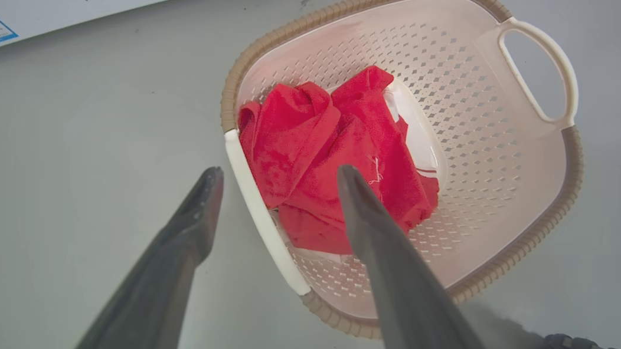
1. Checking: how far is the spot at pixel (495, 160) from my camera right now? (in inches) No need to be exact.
14 inches.
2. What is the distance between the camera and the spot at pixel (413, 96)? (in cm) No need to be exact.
41 centimetres.
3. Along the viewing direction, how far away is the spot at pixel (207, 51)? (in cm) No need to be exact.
36 centimetres.
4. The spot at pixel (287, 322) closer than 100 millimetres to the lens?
Nope.
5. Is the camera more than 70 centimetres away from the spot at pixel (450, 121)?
Nope.
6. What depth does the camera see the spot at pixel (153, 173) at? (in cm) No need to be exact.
33 centimetres.
